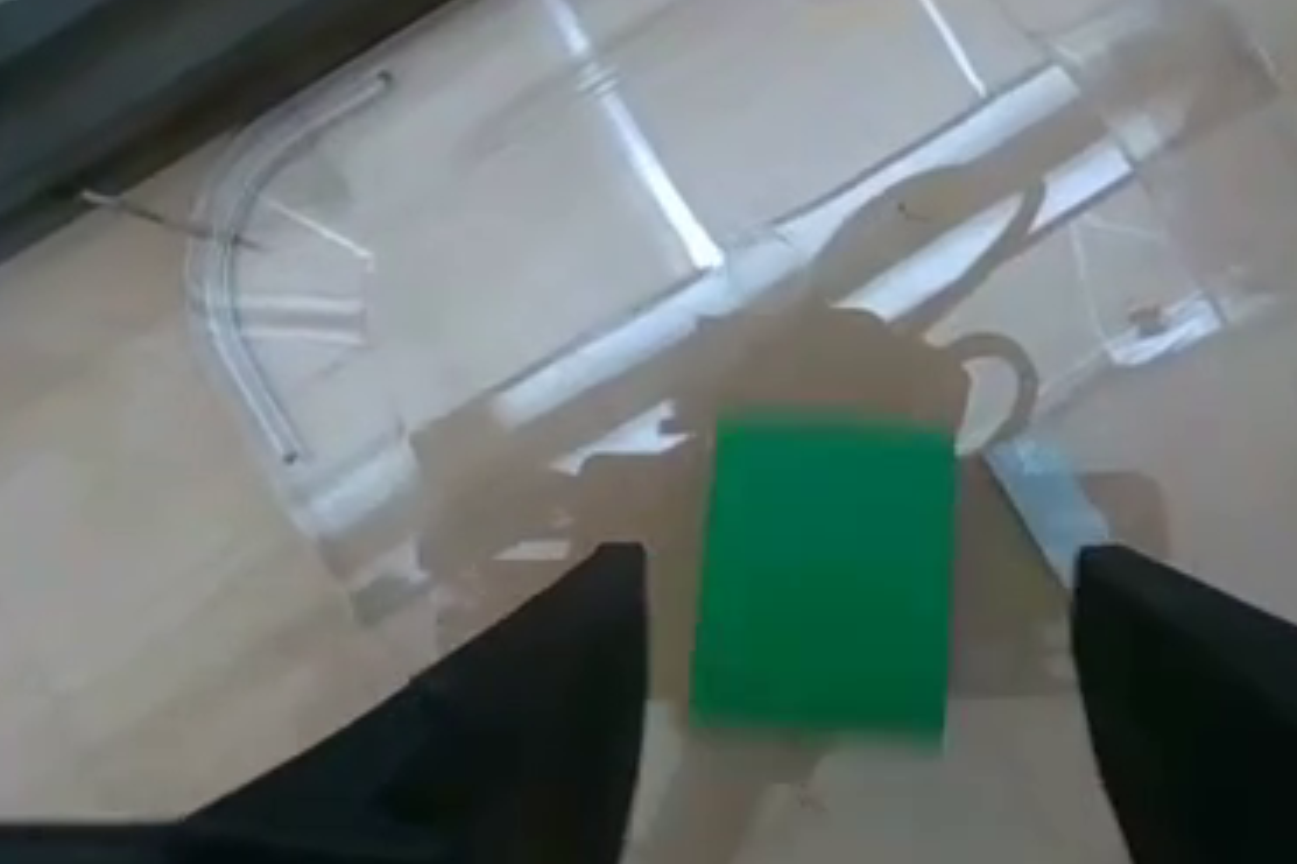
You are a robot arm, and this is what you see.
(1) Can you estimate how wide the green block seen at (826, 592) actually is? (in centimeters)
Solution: Approximately 2.8 centimetres.
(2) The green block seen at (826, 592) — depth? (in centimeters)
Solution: Approximately 13.2 centimetres.
